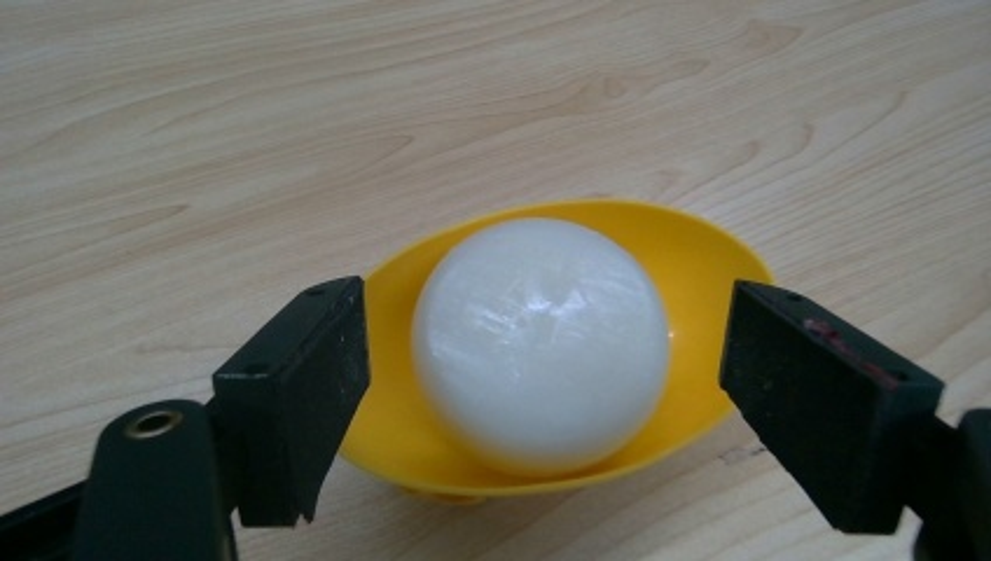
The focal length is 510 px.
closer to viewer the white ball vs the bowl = The white ball
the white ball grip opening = 6.1 cm
